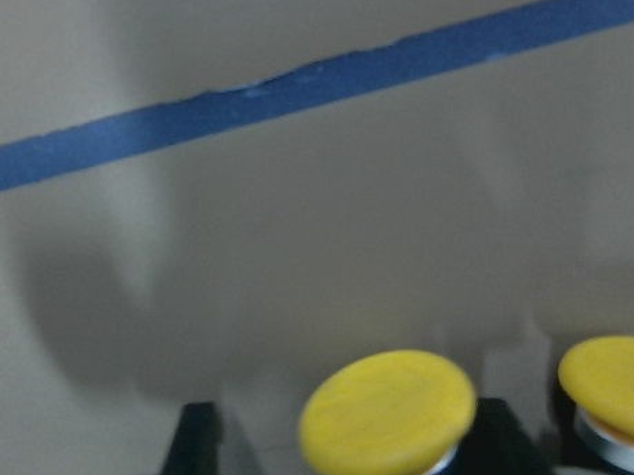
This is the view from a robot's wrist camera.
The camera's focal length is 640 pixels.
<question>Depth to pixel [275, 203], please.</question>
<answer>15 centimeters</answer>
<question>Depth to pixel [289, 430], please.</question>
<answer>17 centimeters</answer>
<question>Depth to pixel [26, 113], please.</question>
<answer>14 centimeters</answer>
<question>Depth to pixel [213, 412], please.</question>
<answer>15 centimeters</answer>
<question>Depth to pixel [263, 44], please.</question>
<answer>14 centimeters</answer>
